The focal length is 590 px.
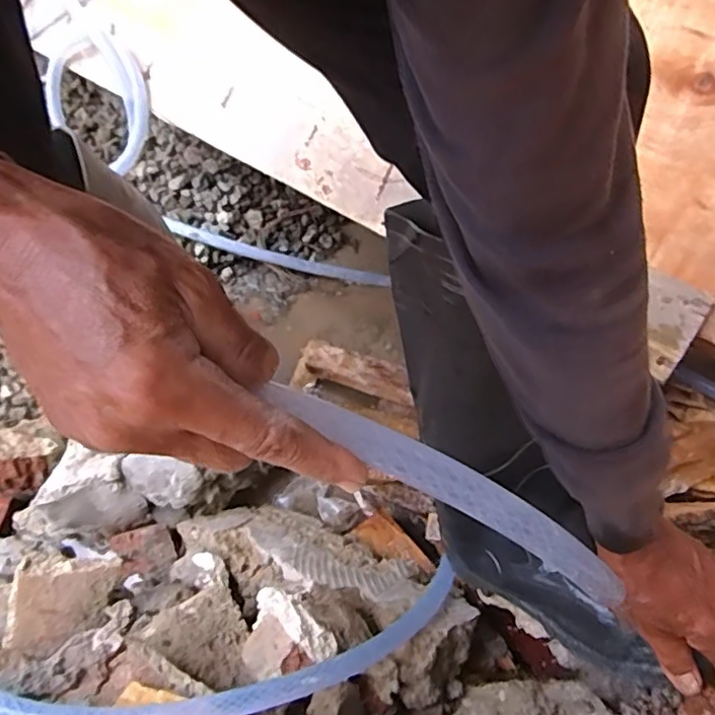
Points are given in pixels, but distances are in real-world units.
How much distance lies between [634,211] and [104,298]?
0.209 meters

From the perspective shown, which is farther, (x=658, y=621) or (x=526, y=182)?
(x=658, y=621)

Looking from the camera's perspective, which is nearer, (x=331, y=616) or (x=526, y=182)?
(x=526, y=182)

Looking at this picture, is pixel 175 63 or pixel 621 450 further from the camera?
pixel 175 63

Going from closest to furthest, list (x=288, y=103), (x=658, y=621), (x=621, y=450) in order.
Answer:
(x=621, y=450) < (x=658, y=621) < (x=288, y=103)

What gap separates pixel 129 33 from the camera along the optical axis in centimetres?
93.1

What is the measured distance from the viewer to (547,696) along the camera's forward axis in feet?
1.610

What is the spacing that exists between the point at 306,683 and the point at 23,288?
365mm

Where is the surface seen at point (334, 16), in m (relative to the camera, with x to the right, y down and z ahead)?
(-0.011, -0.182, 0.324)

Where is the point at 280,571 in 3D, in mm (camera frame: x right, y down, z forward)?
(-83, 237, 651)

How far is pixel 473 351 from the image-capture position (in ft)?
1.313

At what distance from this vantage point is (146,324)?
200 mm

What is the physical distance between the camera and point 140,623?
0.582 meters

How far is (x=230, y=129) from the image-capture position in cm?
87.8

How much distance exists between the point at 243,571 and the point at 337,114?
1.920ft

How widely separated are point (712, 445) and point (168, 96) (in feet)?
2.857

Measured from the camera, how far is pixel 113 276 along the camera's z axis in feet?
0.663

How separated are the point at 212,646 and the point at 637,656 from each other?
36.5 cm

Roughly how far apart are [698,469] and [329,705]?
42.1 centimetres

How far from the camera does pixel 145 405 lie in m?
0.195

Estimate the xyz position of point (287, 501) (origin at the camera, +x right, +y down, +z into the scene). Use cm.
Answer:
(-9.6, 20.2, 82.8)

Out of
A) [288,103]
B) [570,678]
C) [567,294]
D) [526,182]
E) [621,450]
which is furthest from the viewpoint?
[288,103]

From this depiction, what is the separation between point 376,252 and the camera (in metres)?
1.042
